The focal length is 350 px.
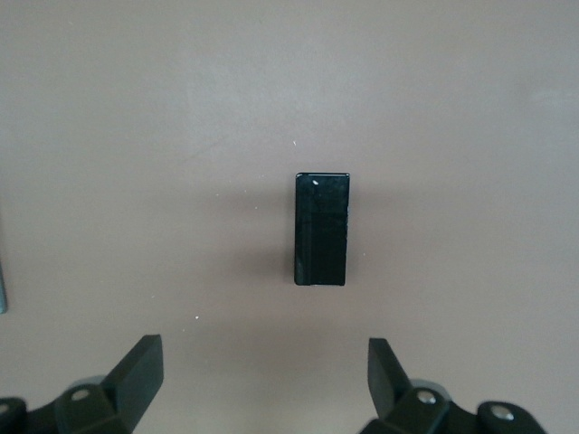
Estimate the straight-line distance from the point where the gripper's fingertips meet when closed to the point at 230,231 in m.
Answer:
0.328

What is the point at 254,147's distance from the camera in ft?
1.499

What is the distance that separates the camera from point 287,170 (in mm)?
465

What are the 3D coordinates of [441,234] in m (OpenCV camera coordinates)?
(0.210, 0.023, 0.488)

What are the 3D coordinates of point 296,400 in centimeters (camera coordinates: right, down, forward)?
(0.7, 28.2, 54.1)

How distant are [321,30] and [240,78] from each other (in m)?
0.116

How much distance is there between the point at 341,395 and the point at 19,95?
60.9 centimetres

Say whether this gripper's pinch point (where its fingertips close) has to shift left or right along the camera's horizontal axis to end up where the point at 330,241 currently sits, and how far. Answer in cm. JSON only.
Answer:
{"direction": "right", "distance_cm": 6.3}

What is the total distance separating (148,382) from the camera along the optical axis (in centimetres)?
13.6

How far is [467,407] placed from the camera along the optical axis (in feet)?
1.801

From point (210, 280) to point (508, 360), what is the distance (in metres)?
0.469

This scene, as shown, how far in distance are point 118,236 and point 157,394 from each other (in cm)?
25.5

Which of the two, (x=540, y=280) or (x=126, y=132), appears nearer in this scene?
(x=126, y=132)

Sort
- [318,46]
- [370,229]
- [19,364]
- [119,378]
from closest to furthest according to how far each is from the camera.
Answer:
1. [119,378]
2. [318,46]
3. [370,229]
4. [19,364]

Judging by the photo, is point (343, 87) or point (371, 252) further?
point (371, 252)

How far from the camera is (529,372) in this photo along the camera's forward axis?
53.8 centimetres

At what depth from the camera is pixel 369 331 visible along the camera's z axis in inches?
20.39

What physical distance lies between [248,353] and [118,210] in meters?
0.278

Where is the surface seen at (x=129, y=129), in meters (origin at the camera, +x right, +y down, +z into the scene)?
(-0.208, -0.114, 0.448)

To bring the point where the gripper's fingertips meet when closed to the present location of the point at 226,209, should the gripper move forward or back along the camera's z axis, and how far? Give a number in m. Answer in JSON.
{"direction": "forward", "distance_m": 0.310}

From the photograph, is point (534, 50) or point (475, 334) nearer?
point (534, 50)

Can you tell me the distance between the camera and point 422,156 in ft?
1.523

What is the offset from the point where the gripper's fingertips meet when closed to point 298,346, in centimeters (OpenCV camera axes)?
(2.0, 13.2, 35.7)

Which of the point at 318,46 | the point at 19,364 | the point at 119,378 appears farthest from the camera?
the point at 19,364

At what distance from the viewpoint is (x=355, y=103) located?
448 mm

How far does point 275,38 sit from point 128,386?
0.418 metres

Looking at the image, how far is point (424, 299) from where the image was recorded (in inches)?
20.03
